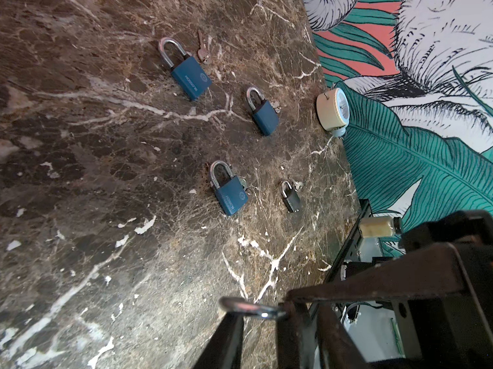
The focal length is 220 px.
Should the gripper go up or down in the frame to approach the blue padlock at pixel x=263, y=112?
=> Up
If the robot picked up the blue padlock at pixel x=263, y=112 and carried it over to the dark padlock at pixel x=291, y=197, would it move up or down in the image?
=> Down
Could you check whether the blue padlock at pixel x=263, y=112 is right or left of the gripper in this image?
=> Left
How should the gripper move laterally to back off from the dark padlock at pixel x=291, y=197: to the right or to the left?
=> Left
